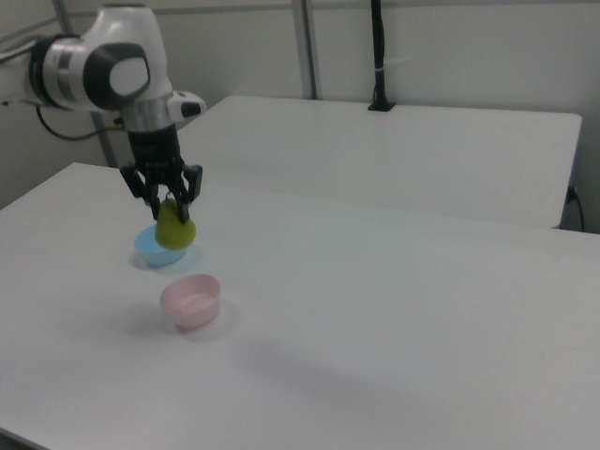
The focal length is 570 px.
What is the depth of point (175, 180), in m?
0.94
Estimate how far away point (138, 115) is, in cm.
85.0
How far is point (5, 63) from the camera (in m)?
0.74
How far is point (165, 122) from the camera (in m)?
0.87
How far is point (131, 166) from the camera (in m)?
0.95
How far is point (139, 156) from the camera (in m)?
0.90
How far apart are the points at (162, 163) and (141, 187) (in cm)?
8.8
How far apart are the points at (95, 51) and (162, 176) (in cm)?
24.5
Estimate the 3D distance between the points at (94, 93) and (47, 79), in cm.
7.3
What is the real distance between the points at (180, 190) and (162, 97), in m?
0.17
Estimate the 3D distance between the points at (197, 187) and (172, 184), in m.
0.04
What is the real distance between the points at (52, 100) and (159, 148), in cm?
16.9
